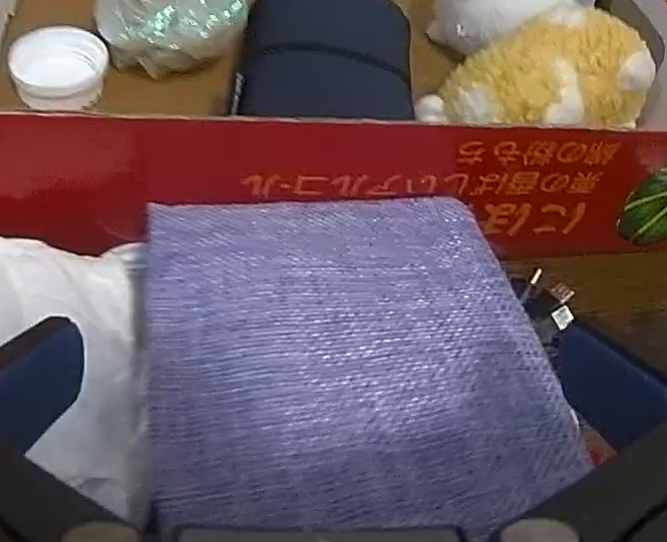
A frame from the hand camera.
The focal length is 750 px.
distance camera the purple knitted pouch seen at [346, 351]
Reply in plain English.

The depth is 7.0 inches.

the depth at the white plastic bag seen at [8, 283]? Reply in plain English.

7.8 inches, roughly.

How far away does the box seen at [230, 170] sit from the point where this was shot? Reply in plain English.

About 8.3 inches.

From this vantage point, how far off is the navy case seen at [322, 61]? Reply in plain English.

Close to 11.1 inches.

Give me the range from the camera to the plush toy seen at [539, 61]. Reply in plain English.

Roughly 10.7 inches from the viewpoint.

Given pixel [160, 475] and pixel [376, 144], return the one closer to the camera. Reply in plain English.

It looks like pixel [160, 475] is nearer.

